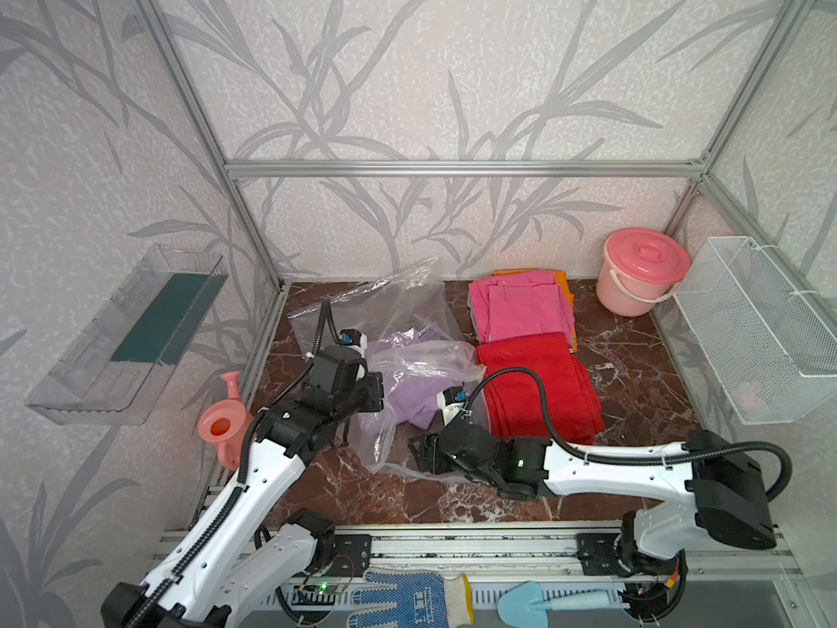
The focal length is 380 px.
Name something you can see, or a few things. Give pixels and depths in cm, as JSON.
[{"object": "orange folded trousers", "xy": [565, 288], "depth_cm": 114.6}, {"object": "pink lidded bucket", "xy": [629, 287], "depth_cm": 102.6}]
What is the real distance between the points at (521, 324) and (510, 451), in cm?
47.5
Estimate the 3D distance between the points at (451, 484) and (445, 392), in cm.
26.3
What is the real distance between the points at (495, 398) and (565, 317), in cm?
32.4
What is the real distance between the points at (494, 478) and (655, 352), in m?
0.724
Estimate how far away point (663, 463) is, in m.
0.457
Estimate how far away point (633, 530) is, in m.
0.649
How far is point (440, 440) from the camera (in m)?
0.589
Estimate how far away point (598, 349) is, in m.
1.071
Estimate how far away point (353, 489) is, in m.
0.835
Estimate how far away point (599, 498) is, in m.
0.821
